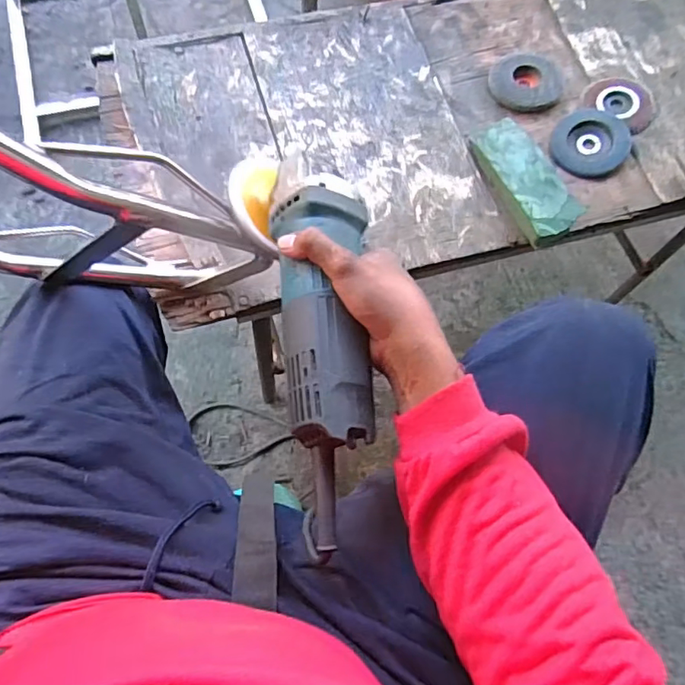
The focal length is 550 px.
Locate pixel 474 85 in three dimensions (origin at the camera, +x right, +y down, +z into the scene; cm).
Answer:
(18.0, -35.0, 74.4)

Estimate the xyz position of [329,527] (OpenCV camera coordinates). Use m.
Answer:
(-0.009, 0.122, 0.364)

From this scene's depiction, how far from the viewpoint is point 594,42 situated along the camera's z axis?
0.760m

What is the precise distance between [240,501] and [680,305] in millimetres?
990

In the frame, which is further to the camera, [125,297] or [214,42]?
[214,42]

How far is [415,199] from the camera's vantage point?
26.45 inches

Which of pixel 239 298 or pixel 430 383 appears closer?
pixel 430 383

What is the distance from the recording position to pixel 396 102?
2.398 feet

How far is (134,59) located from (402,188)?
1.307ft

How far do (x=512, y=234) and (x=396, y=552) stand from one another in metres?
0.423

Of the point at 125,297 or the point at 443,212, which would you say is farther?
the point at 443,212

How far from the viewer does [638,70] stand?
0.736 metres

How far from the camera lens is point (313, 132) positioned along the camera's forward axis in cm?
70.3

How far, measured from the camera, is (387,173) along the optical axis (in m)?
0.686

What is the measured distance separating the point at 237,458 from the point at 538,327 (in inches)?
25.30

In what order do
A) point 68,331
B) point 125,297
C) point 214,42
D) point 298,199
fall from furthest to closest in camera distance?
point 214,42 > point 125,297 > point 68,331 > point 298,199

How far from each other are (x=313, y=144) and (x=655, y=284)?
2.580 ft

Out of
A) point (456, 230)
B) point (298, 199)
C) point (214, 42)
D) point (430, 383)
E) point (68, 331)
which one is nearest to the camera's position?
point (430, 383)

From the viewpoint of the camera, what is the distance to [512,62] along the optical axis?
740mm

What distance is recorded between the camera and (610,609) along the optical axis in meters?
0.310

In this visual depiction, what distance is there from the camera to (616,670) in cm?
29.0

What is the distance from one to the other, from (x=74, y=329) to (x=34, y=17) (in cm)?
113.7

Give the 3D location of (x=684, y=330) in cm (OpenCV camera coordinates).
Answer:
(65.8, -2.3, 106.4)
